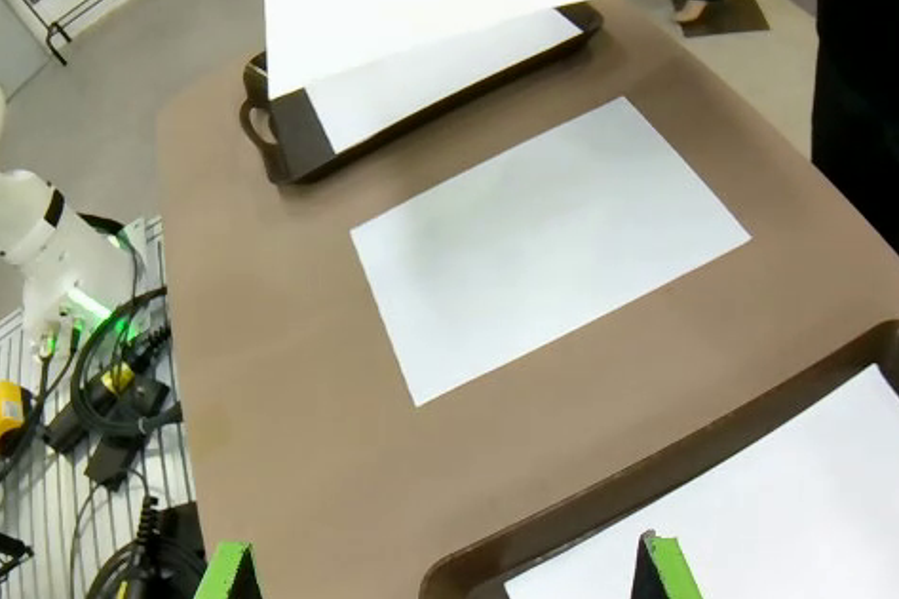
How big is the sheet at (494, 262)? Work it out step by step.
Actual size ≈ 29.1 cm
Edge pixels: (382, 319), (686, 167)
Size in the image = √((686 - 382)² + (319 - 167)²) = 340 px
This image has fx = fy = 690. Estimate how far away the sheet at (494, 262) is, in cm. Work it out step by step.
Distance = focal length × actual size / size in the image = 690 × 29.1 / 340 = 59.1 cm
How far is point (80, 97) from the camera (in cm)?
350.9
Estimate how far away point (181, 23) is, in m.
3.504
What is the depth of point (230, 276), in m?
0.670
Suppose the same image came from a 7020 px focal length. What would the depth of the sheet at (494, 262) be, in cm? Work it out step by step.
Distance = focal length × actual size / size in the image = 7020 × 29.1 / 340 = 600.8 cm
